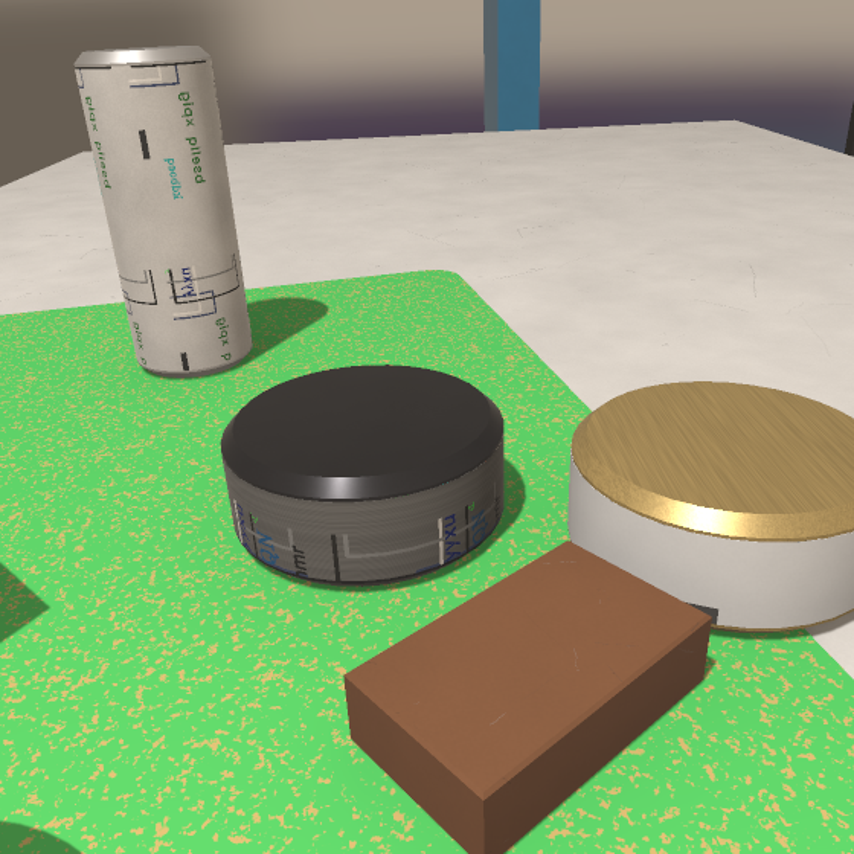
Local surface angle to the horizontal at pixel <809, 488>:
0°
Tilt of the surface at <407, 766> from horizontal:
90°
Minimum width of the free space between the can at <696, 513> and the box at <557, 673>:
0.8 cm
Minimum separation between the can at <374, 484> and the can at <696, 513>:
2.0 cm
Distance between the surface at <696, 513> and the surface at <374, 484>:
8.0 cm
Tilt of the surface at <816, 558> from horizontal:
90°
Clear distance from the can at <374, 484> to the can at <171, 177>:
9.9 cm
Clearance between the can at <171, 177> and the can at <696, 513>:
18.5 cm
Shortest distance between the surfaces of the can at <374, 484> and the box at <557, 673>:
2.9 cm
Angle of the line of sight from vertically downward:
64°
